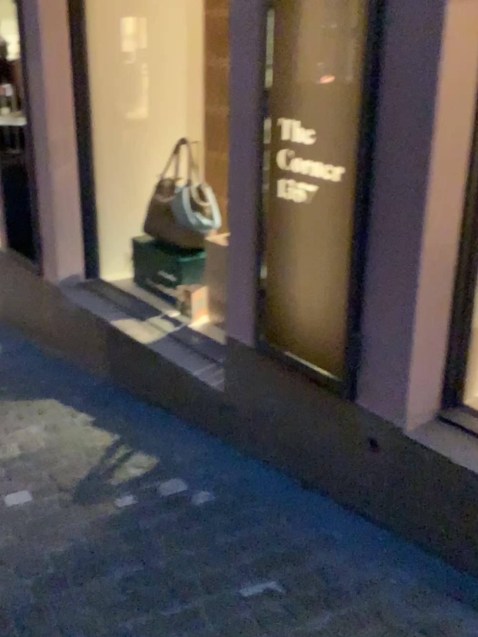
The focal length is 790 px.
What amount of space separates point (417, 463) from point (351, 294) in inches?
20.0

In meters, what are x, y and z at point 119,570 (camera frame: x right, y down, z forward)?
(-0.34, 0.71, 2.25)

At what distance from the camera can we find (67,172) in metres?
3.95

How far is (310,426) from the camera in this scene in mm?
2606

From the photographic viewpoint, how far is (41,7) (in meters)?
3.62

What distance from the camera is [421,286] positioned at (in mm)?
2177

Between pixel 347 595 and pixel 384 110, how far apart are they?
1263 mm

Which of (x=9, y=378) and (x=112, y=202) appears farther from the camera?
(x=112, y=202)

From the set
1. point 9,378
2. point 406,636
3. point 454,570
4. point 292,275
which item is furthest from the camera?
point 9,378

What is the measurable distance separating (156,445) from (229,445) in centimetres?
29

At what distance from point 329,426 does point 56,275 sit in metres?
2.01

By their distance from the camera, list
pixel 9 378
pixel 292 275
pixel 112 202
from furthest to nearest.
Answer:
pixel 112 202, pixel 9 378, pixel 292 275

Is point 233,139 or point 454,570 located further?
point 233,139

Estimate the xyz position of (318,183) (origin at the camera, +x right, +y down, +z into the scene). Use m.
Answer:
(0.23, -0.39, 2.29)

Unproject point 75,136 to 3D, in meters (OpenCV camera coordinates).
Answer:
(-0.83, -0.92, 3.93)

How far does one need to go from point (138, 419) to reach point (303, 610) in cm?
144

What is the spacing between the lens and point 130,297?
3.78 metres

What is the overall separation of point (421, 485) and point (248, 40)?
1416 millimetres

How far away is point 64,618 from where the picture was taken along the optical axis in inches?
81.6

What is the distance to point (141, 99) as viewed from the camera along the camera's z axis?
4.11 m

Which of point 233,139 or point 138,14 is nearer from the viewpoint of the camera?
point 233,139

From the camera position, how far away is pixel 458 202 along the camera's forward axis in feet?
7.12

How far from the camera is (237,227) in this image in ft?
8.75
